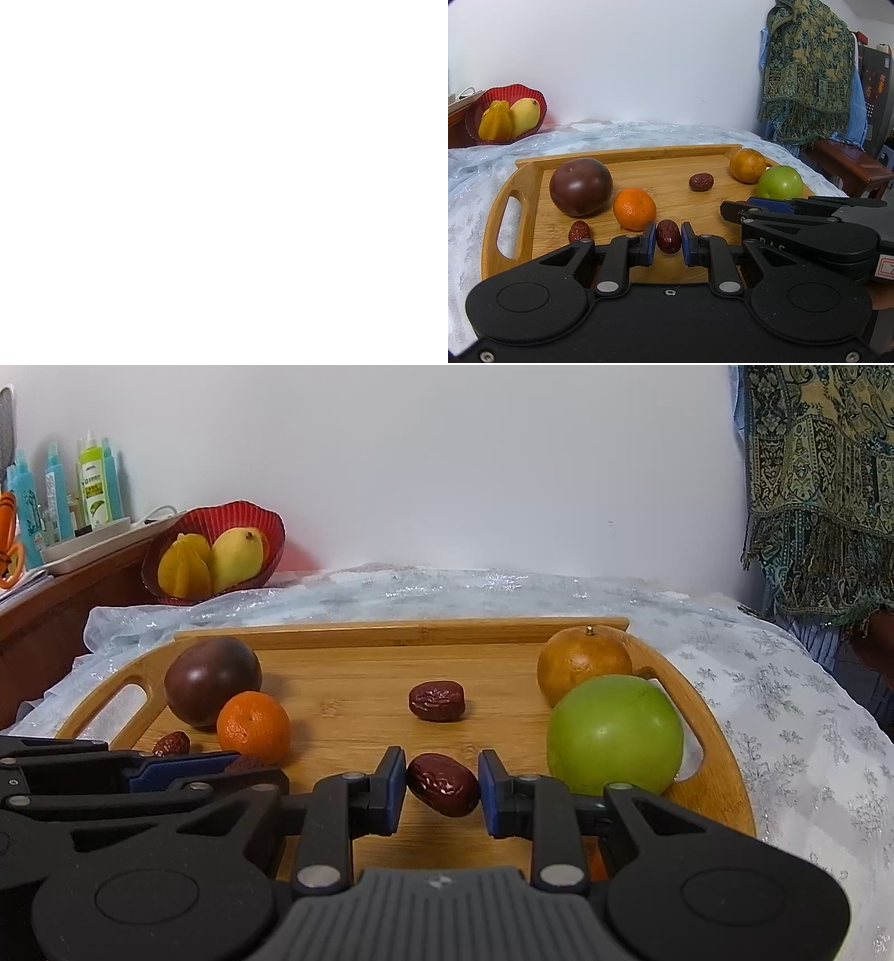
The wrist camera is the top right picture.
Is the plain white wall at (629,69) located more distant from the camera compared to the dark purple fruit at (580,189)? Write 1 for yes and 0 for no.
1

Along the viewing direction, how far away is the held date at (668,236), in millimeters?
Approximately 135 mm

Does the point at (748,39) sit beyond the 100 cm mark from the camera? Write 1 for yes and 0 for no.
0

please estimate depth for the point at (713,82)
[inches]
Approximately 24.6 in

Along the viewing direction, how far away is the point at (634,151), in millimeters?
Approximately 300 mm

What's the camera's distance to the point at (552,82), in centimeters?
Approximately 48.0 cm

